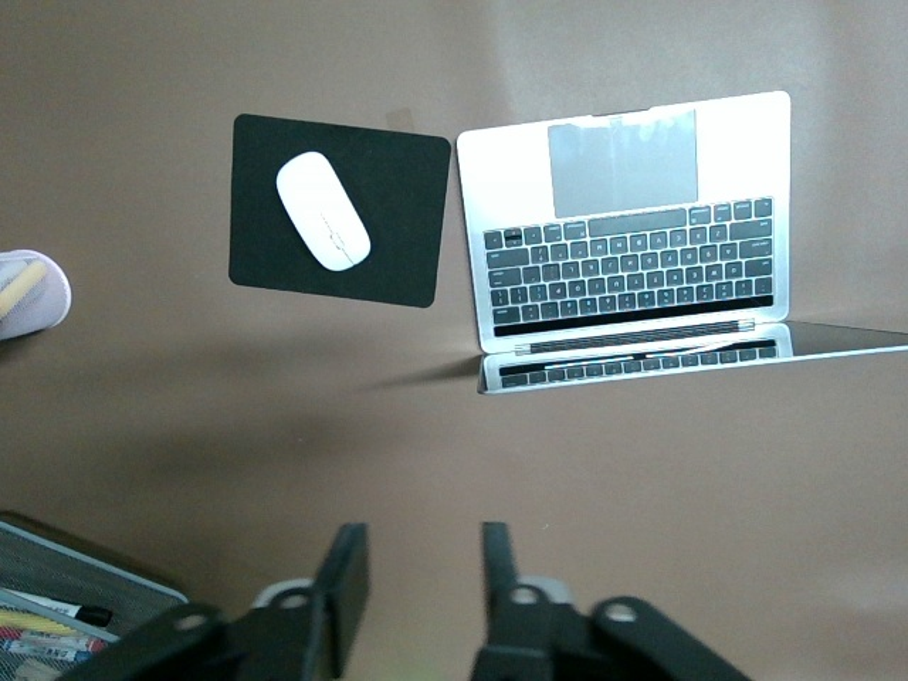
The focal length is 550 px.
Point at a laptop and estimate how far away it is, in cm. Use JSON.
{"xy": [629, 233], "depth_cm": 52.1}
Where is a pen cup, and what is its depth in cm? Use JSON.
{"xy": [36, 297], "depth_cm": 52.0}
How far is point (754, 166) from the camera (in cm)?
50.6
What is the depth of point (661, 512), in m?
0.588
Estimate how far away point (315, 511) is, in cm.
59.8
